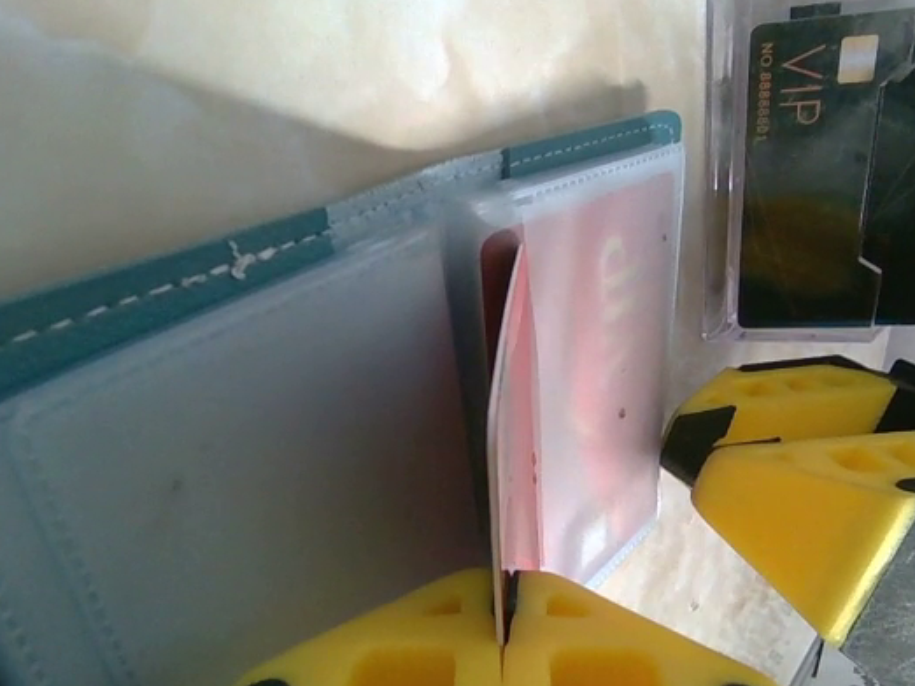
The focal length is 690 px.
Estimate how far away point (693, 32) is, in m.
0.169
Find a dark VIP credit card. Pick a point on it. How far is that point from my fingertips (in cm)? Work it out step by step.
Where the fingertips would meet: at (504, 608), depth ≈ 9.4 cm
Dark VIP credit card: at (858, 97), depth ≈ 17.6 cm
Ahead = object depth - fingertip depth = 17.6 - 9.4 = 8.2 cm
Right of the fingertips ≈ 9.2 cm
Down from the fingertips ≈ -10.1 cm
Total distance = √(ahead² + right² + down²) = √(8.2² + 9.2² + (-10.1)²) = 15.9 cm
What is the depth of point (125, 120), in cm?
6.8
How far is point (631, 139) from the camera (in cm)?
13.9
